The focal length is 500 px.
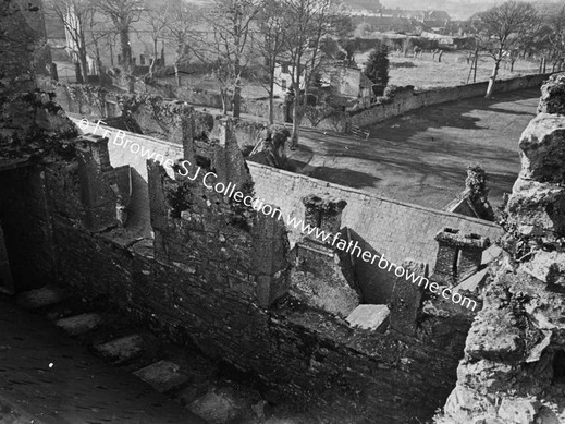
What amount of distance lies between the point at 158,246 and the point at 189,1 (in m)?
62.4

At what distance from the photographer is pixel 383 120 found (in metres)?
37.5

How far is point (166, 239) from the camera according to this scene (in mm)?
6485

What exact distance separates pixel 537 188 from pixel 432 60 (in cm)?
7758

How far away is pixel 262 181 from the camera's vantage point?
641 inches

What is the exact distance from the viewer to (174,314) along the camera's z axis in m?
6.80

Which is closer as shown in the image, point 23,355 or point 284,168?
point 23,355

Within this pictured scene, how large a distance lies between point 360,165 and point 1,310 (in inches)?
897

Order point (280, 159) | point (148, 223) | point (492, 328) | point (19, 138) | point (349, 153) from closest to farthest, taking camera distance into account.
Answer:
point (492, 328) < point (19, 138) < point (148, 223) < point (280, 159) < point (349, 153)

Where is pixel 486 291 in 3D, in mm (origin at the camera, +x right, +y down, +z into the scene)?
(1627, 636, 4005)

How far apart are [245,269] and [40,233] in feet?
13.6

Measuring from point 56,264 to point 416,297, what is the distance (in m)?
5.75

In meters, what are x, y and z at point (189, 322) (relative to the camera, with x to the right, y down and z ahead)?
(-1.24, 1.47, 6.68)

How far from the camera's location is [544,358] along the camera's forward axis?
3624mm

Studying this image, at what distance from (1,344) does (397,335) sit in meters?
4.21

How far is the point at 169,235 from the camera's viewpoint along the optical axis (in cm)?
644

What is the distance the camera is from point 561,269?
3480 mm

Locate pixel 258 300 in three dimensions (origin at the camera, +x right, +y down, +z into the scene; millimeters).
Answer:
(-288, 1057, 5982)

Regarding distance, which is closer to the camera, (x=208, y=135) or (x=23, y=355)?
(x=23, y=355)

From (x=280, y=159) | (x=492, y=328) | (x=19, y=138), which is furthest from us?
(x=280, y=159)

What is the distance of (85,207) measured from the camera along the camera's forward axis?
291 inches

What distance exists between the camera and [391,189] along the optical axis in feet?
80.0

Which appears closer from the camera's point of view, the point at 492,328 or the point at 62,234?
the point at 492,328
